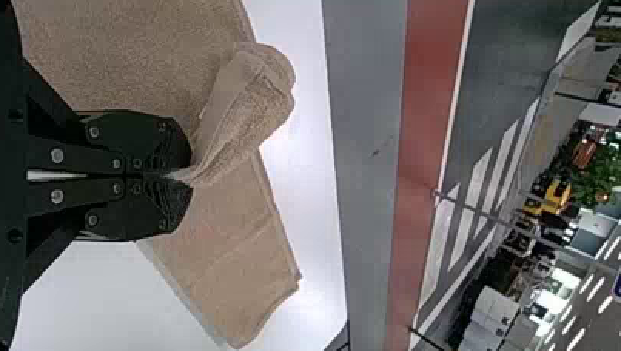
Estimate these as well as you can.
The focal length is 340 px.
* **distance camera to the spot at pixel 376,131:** 2.21 m.
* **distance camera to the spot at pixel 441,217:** 3.92 m.
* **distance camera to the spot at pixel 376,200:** 2.61 m.
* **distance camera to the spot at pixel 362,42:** 1.76 m.
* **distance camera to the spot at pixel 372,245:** 2.87 m.
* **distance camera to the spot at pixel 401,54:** 2.07 m.
